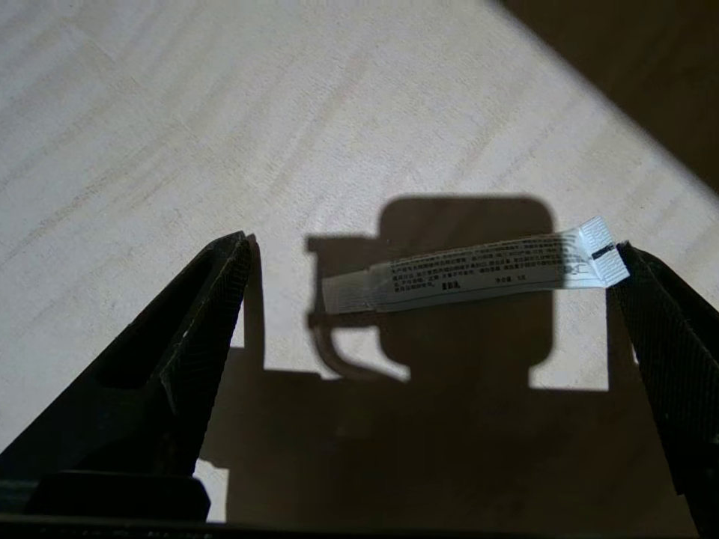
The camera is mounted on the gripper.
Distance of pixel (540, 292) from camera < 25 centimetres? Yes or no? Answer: Yes.
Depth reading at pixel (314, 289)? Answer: Approx. 12.1 centimetres.
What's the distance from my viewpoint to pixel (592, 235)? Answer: Approx. 11.1 centimetres.
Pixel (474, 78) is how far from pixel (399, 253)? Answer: Approx. 4.7 centimetres.
